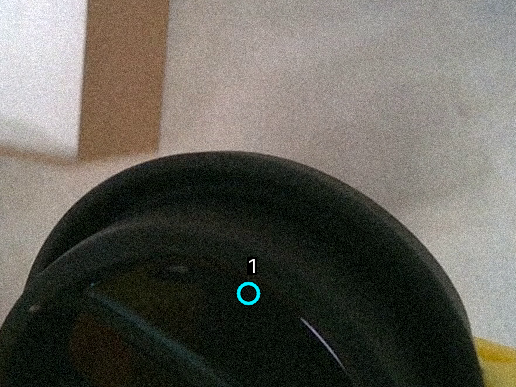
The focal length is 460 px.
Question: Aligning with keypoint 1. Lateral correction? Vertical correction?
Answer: Right: 0.00 m, up: 0.03 m.

